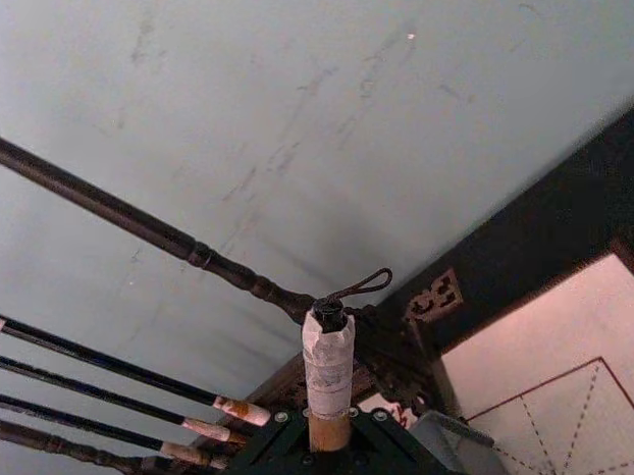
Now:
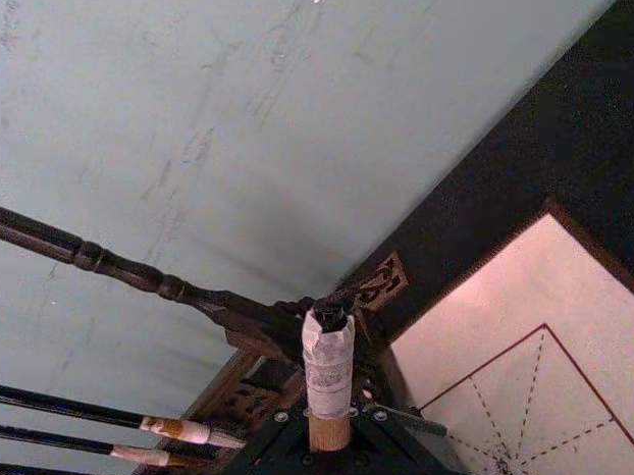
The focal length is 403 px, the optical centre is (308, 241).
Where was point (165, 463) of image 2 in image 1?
[226, 439]
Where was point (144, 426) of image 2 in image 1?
[216, 404]
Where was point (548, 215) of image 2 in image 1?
[613, 255]
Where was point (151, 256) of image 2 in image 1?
[223, 250]
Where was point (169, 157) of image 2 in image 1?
[255, 165]
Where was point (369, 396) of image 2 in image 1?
[422, 402]
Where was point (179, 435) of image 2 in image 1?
[245, 416]
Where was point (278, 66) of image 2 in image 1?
[367, 92]
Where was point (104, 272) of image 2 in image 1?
[210, 270]
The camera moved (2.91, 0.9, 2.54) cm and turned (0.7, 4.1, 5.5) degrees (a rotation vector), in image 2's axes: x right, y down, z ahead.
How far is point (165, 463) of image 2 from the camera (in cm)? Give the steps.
Same point in image 1: (226, 439)
Lens distortion: small
With the camera's turn undone = (226, 439) rotated by (-0.7, -4.1, -5.5) degrees = (215, 457)
Shift in x = 215 - 165 = 50 px
Pixels from centre = 215 - 308 = -93 px
Depth = (focal length * move right - pixels from centre * move ahead) / shift = (403 * 2.91 - (-93) * 2.54) / 50 = (1172.73 - (-236.22)) / 50 = 1408.95 / 50 = 28.2 cm
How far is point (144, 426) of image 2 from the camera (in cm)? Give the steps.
Same point in image 1: (216, 404)
Lens distortion: small
With the camera's turn undone = (216, 404) rotated by (-0.7, -4.1, -5.5) degrees = (201, 422)
Shift in x = 201 - 144 = 57 px
Pixels from centre = 201 - 308 = -107 px
Depth = (focal length * move right - pixels from centre * move ahead) / shift = (403 * 2.91 - (-107) * 2.54) / 57 = (1172.73 - (-271.78)) / 57 = 1444.51 / 57 = 25.3 cm
